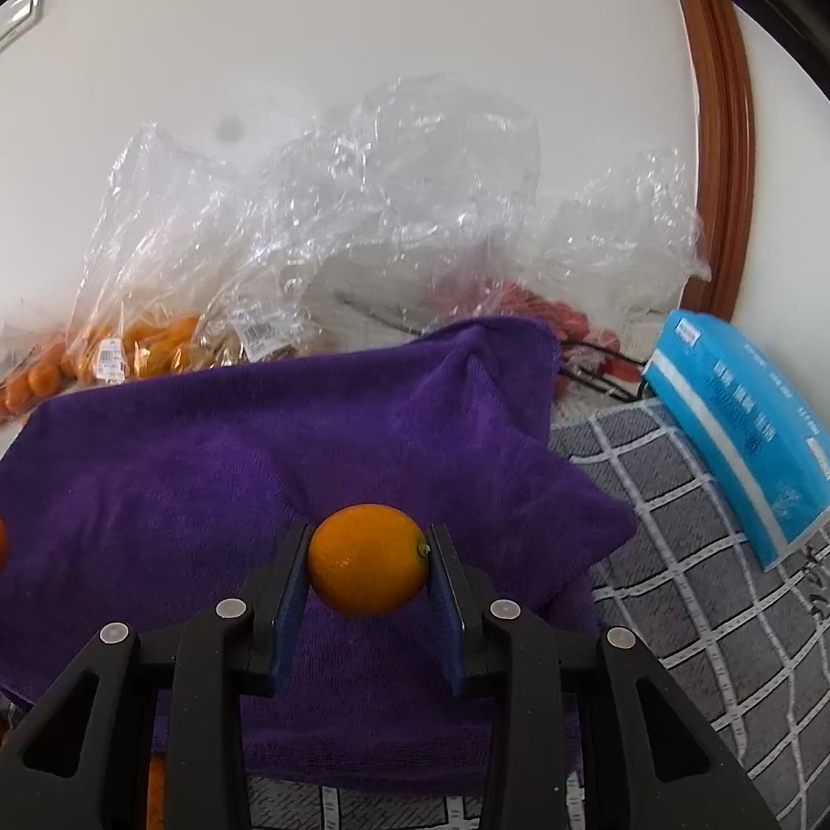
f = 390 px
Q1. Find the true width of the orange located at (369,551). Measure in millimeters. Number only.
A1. 32

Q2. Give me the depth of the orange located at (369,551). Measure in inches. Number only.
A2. 3.8

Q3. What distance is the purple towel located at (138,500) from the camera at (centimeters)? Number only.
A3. 19.8

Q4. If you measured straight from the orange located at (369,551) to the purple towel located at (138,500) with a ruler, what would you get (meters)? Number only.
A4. 0.167

